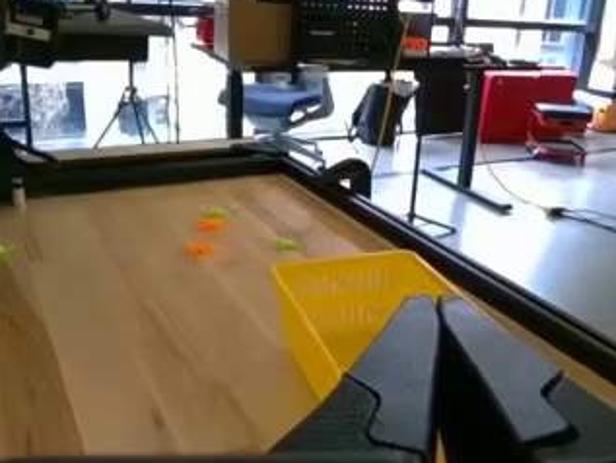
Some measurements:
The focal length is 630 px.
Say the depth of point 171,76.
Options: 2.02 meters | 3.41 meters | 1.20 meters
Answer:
3.41 meters
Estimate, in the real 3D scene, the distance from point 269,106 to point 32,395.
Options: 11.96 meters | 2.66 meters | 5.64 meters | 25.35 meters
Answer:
2.66 meters
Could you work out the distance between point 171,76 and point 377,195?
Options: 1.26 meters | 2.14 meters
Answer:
1.26 meters
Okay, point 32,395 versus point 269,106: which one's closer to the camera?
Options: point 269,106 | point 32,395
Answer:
point 32,395
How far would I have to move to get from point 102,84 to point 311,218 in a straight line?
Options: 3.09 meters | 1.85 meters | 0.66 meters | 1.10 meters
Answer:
3.09 meters
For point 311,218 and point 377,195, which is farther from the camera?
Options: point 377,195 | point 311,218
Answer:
point 377,195
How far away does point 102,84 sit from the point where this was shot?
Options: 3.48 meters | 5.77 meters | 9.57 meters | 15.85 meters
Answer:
3.48 meters
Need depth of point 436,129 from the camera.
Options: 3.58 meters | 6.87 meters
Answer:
3.58 meters
